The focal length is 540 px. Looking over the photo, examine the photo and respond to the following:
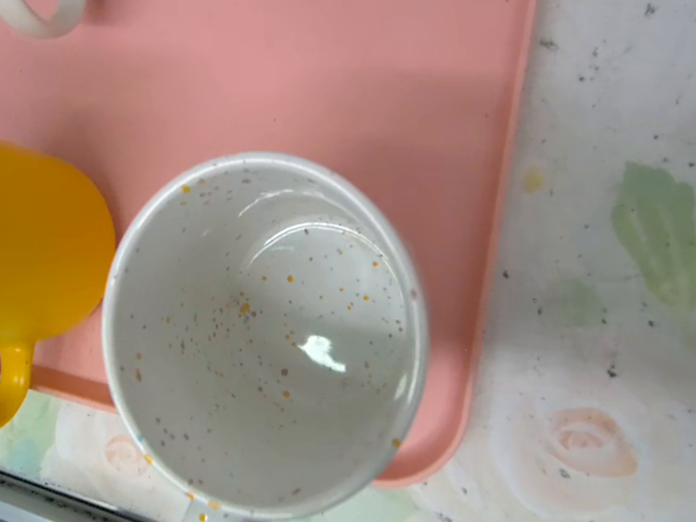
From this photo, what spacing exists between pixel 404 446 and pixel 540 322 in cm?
7.0

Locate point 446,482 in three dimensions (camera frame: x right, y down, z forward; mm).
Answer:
(37, 84, 224)

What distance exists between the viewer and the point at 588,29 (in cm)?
22.0

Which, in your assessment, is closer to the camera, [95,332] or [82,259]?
[82,259]

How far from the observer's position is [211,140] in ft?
0.786

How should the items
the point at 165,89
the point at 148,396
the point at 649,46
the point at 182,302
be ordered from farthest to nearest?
the point at 165,89 → the point at 649,46 → the point at 182,302 → the point at 148,396

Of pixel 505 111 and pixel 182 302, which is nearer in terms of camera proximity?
pixel 182 302

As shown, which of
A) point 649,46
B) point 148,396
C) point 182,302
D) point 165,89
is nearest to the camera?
point 148,396

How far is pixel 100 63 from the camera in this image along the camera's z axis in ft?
0.818

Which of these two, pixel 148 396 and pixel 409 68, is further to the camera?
pixel 409 68

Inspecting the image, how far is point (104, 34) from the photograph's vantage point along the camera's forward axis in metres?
0.250

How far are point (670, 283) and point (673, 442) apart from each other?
5.4 centimetres

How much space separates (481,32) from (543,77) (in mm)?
29

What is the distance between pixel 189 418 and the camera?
6.46 inches

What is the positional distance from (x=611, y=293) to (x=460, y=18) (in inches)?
4.52

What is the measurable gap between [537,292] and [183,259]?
13.5 cm

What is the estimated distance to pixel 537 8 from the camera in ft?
0.730

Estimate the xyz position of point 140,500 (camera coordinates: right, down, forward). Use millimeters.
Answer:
(-101, 107, 245)

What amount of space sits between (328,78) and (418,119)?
0.042 metres

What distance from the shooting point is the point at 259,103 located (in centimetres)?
23.6

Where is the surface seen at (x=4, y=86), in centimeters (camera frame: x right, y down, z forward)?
(-17.9, -8.4, 25.8)

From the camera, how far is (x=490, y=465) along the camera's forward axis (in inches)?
8.72

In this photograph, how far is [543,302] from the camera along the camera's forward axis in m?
0.220
